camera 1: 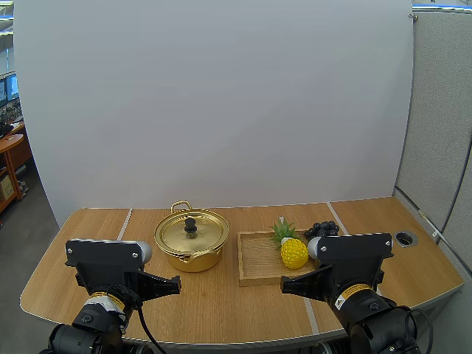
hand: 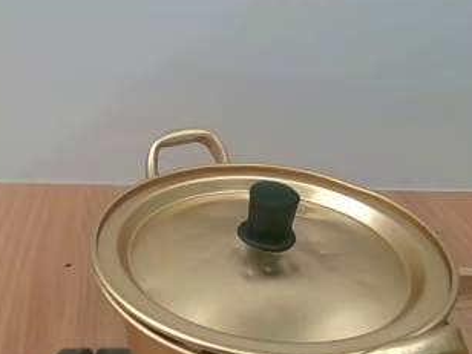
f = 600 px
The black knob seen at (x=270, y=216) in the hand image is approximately 21 mm in width.
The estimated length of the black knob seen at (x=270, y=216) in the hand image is 31 mm.
